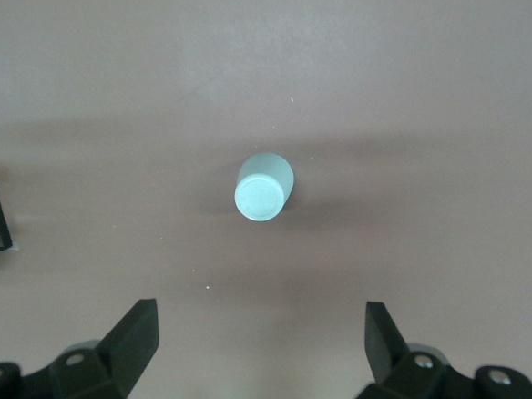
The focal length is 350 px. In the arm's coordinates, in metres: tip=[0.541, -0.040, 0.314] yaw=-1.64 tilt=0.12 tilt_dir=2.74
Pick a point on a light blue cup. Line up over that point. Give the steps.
Light blue cup: at (266, 176)
Where the gripper would land: (285, 182)
Error right in the picture ≈ -0.020 m
Error up in the picture ≈ 0.013 m
Picture right, in the arm's axes = (cos(yaw), sin(yaw)) = (cos(-1.64), sin(-1.64)) = (-0.069, -0.998)
Picture up, in the arm's axes = (-sin(yaw), cos(yaw)) = (0.998, -0.069)
Move = error right × picture right + error up × picture up = -0.020 × (-0.069, -0.998) + 0.013 × (0.998, -0.069) = (0.014, 0.019) m
Goal = tip + move = (0.541, -0.040) + (0.014, 0.019) = (0.555, -0.021) m
Distance to move = √(0.014² + 0.019²) = 0.024 m
Lined up to begin with (within 0.02 m)? 0.024 ≥ 0.02, so no
